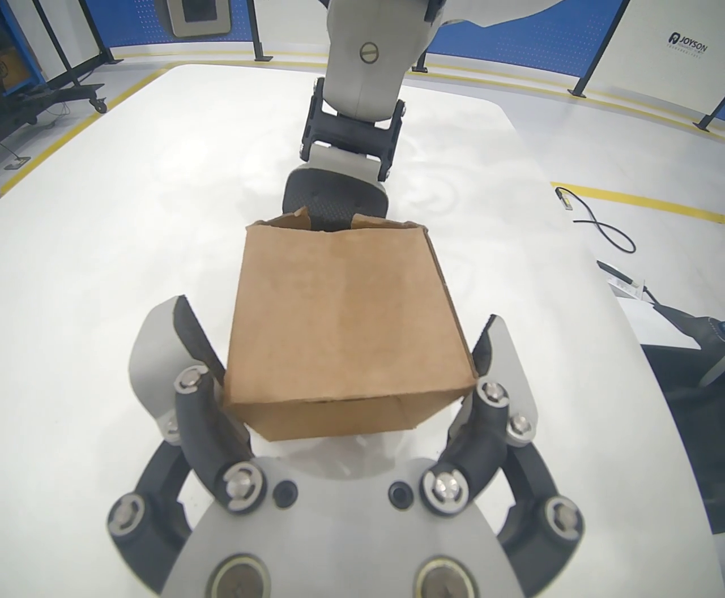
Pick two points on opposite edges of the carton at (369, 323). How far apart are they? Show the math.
Physical span ≈ 8.0 cm
Opposite edges: (231, 334), (457, 317)
Apparent span = sqrt((457 - 231)^2 + (334 - 317)^2) = 227 px
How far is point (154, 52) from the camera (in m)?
2.33
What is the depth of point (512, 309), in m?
0.21
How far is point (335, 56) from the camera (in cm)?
11.7
